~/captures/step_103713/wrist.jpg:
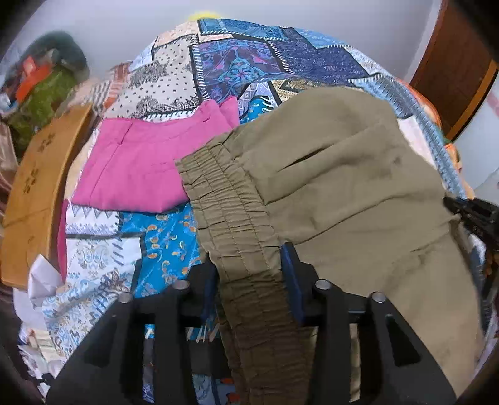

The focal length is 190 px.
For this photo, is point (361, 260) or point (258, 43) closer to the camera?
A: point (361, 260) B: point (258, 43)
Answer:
A
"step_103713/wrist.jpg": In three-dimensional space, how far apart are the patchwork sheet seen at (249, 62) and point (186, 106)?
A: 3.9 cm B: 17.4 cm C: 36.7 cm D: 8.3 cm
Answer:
B
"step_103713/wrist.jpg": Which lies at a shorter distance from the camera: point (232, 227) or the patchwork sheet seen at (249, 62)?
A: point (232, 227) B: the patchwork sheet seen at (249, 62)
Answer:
A
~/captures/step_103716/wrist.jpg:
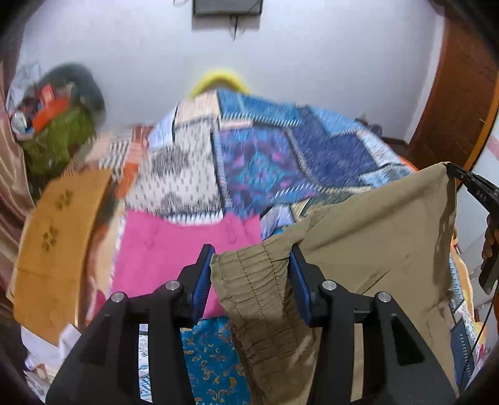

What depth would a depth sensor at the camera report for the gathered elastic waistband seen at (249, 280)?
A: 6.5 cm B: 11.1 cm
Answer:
B
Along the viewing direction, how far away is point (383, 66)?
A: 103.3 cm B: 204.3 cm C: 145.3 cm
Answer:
A
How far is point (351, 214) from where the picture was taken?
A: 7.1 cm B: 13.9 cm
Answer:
B
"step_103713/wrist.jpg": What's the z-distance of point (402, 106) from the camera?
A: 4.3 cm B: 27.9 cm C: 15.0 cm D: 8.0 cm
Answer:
B
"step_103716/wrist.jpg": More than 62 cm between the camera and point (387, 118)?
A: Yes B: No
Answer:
A
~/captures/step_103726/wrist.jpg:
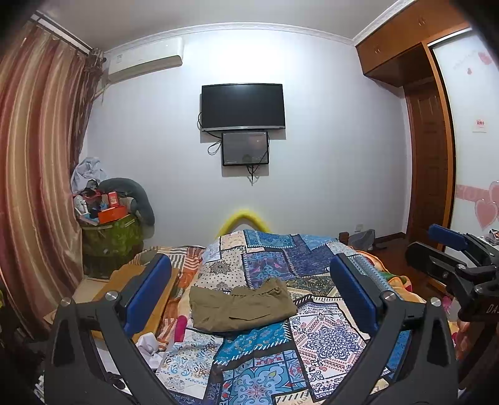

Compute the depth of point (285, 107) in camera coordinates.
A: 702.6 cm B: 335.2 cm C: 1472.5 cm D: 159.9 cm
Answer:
D
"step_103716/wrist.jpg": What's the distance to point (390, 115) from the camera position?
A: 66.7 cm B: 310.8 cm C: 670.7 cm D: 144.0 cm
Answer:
D
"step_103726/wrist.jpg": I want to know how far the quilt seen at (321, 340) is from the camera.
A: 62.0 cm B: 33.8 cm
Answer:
B
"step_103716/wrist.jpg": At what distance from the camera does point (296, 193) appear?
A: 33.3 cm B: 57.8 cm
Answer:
A
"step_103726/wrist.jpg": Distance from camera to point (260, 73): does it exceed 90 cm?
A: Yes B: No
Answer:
A
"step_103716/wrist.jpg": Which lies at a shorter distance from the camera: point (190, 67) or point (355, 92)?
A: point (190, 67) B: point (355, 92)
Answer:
A
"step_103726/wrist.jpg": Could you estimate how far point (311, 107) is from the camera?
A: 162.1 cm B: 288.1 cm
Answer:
A
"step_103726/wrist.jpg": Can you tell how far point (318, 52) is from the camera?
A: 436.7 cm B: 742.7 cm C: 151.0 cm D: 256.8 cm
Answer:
C
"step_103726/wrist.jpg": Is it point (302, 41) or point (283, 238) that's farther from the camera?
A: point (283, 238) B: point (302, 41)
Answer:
B
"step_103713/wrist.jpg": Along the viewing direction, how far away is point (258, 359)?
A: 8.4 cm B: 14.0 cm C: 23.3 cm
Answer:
A
